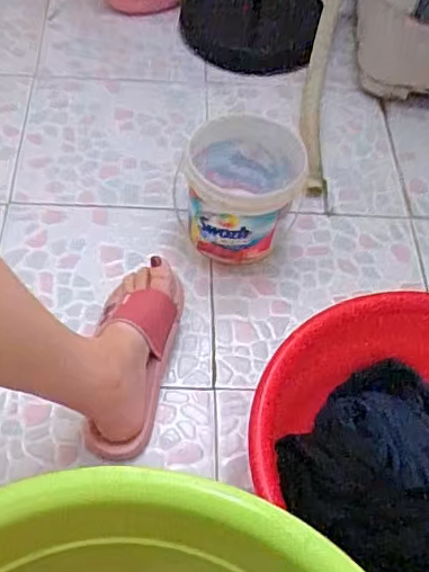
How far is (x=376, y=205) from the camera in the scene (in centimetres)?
96.8

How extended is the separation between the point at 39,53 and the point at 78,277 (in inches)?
16.54

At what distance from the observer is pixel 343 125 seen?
3.467 feet

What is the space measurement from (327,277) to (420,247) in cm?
15.0

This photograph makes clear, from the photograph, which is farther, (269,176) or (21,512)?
(269,176)

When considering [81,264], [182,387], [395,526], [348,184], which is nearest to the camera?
[395,526]

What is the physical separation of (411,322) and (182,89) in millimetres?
562

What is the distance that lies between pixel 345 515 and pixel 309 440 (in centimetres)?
8.3

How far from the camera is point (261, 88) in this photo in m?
1.074

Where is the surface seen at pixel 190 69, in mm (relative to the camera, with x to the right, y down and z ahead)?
(-41, -349, 1072)

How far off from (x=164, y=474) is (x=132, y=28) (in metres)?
0.838

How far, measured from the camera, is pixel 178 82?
105.8 centimetres

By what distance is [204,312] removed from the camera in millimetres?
828

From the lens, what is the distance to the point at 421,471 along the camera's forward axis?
0.625 metres

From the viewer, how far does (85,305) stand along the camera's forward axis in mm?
814

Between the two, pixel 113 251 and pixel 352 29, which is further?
pixel 352 29

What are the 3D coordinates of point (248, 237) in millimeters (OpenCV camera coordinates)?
(42, -61, 826)

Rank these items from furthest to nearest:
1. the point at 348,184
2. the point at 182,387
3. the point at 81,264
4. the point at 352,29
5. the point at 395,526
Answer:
1. the point at 352,29
2. the point at 348,184
3. the point at 81,264
4. the point at 182,387
5. the point at 395,526

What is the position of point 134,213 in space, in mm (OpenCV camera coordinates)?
(-115, -102, 914)

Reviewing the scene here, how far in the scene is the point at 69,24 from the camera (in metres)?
1.098

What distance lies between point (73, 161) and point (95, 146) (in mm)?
42

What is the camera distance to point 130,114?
1014mm

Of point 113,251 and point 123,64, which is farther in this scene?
point 123,64
